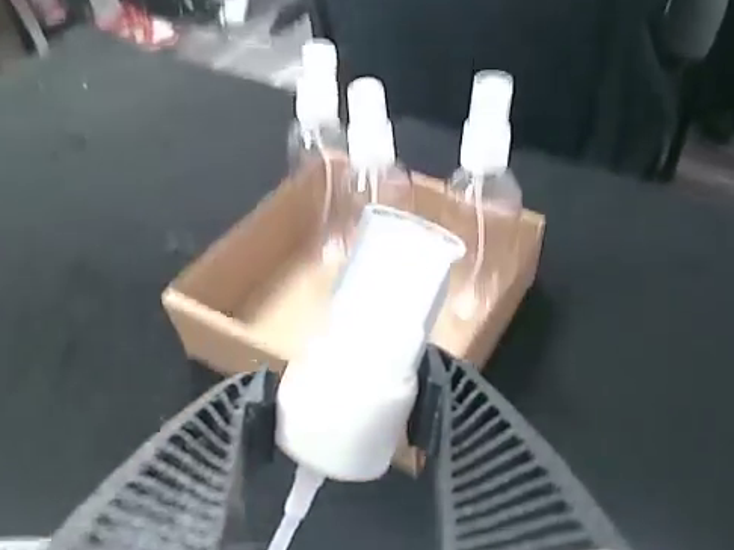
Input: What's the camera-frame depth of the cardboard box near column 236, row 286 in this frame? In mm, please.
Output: 396
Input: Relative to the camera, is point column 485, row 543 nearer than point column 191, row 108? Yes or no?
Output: Yes.
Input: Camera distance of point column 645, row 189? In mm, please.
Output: 442
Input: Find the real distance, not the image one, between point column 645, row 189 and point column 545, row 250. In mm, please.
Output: 85
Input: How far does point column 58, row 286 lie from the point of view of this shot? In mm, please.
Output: 428
